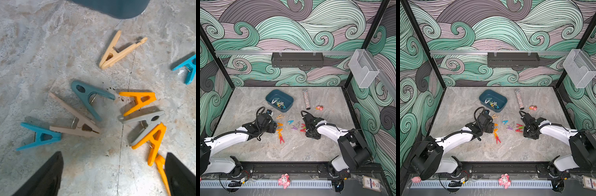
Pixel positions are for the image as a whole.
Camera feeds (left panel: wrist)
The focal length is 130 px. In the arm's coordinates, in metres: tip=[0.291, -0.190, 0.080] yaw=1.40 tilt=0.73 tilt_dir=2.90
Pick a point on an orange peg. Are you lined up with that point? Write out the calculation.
Orange peg: at (160, 165)
Spot straight below the gripper: (110, 139)
Gap right in the picture ~ 0.059 m
Gap up in the picture ~ -0.026 m
Picture right, in the arm's axes = (cos(yaw), sin(yaw)) = (cos(1.40), sin(1.40)) = (0.170, 0.985)
Picture up, in the arm's axes = (-sin(yaw), cos(yaw)) = (-0.985, 0.170)
Move = gap right * picture right + gap up * picture up = 0.059 * (0.170, 0.985) + (-0.026) * (-0.985, 0.170) = (0.036, 0.054) m
New position = tip + move = (0.291, -0.190) + (0.036, 0.054) = (0.327, -0.136) m
Distance to move = sqrt(0.036**2 + 0.054**2) = 0.065 m
Lined up (within 0.02 m)? 0.065 >= 0.02, so no
